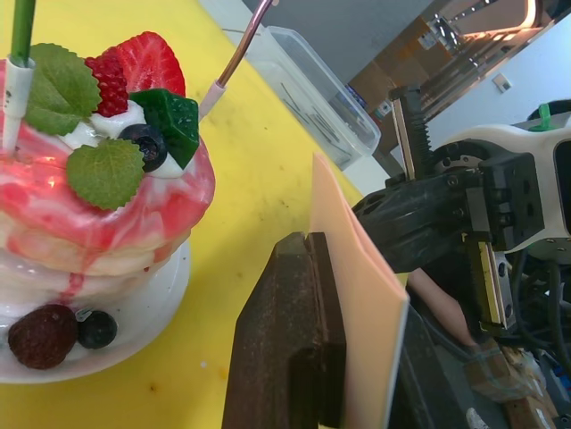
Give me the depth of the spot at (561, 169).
12.7cm.

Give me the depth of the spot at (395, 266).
12.2cm.

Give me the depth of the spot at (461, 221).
13.5cm.

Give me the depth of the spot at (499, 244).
13.1cm.

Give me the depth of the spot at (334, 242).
6.8cm.

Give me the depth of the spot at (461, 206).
13.5cm.

